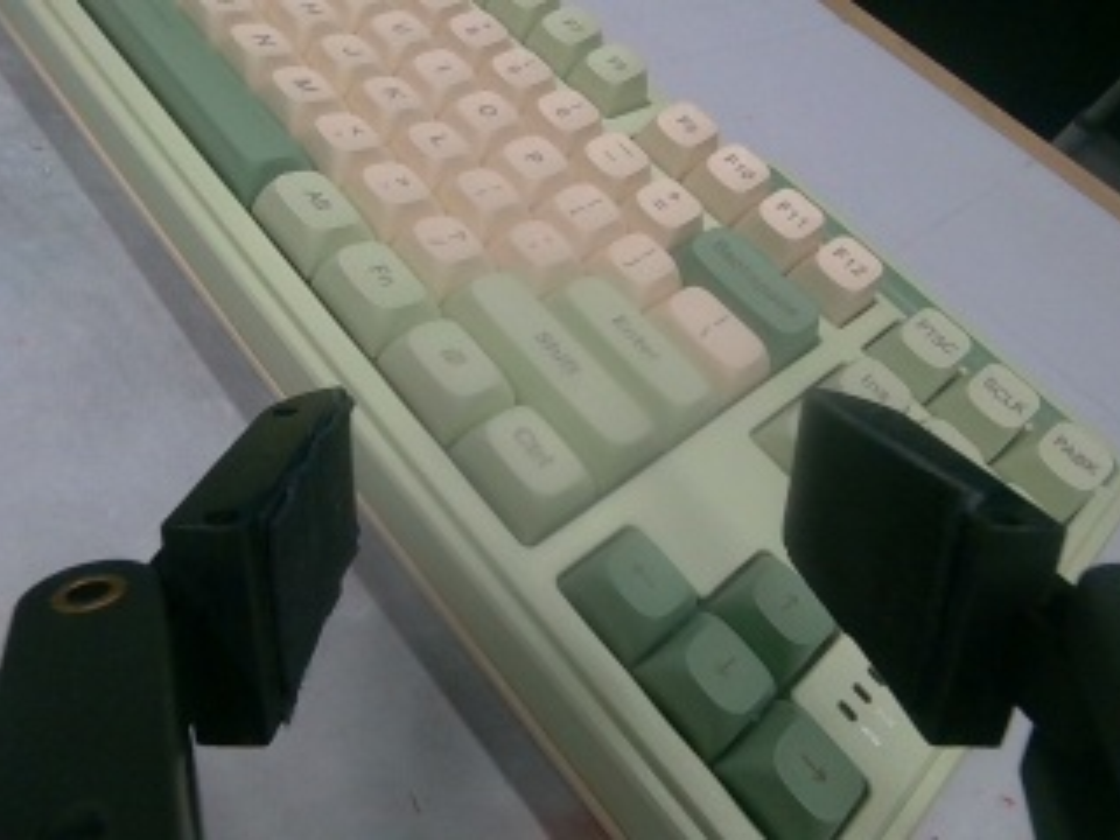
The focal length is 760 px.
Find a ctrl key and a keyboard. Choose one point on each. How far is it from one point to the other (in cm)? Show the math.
Ctrl key: at (516, 460), depth ≈ 13.4 cm
Keyboard: at (481, 236), depth ≈ 16.9 cm
Offset in the image plane ≈ 4.8 cm
Depth offset = 16.9 - 13.4 = 3.5 cm
Total distance = sqrt(offset in the image plane^2 + depth offset^2) = sqrt(4.8^2 + 3.5^2) = 5.9 cm
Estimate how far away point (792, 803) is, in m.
0.11
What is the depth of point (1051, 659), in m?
0.07
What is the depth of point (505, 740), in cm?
13.3
